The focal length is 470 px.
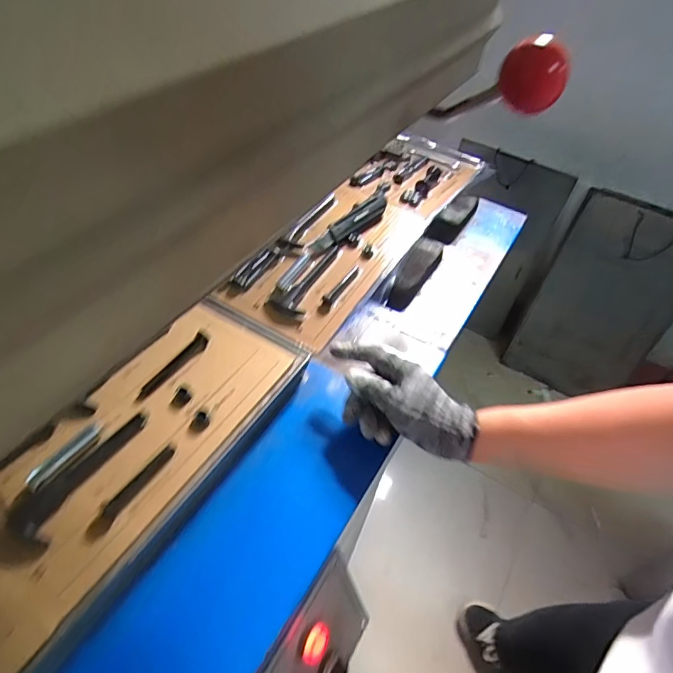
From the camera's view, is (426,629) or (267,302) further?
(426,629)

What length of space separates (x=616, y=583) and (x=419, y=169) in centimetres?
132.4

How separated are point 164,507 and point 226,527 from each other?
0.062 m

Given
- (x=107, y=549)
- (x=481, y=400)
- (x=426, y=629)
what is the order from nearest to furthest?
(x=107, y=549)
(x=426, y=629)
(x=481, y=400)

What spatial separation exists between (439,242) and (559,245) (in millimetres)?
1330

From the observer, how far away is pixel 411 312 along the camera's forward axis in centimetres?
65.1

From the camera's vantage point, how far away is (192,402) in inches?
18.51

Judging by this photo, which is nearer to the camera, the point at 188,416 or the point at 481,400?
the point at 188,416

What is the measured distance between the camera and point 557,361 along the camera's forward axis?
1.911 metres

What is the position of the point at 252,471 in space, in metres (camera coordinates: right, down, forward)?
(-0.083, 0.134, 0.463)

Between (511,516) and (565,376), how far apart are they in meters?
0.774

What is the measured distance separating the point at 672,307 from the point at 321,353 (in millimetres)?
1684

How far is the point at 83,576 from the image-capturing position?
1.177 ft

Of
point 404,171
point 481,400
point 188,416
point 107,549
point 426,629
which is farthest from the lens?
point 481,400

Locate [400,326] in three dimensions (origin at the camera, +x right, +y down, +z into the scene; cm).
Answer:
(8.8, -1.4, 63.7)

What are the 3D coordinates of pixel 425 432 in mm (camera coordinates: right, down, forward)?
(86, 92, 447)

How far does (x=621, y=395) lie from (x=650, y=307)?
158.6cm

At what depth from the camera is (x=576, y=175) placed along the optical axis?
164.7 centimetres

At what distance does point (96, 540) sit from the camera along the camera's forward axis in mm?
376

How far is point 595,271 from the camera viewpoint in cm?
165.3

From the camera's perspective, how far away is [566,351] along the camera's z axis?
6.171 feet

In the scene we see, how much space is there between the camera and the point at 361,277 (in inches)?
25.93

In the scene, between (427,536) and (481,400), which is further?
(481,400)
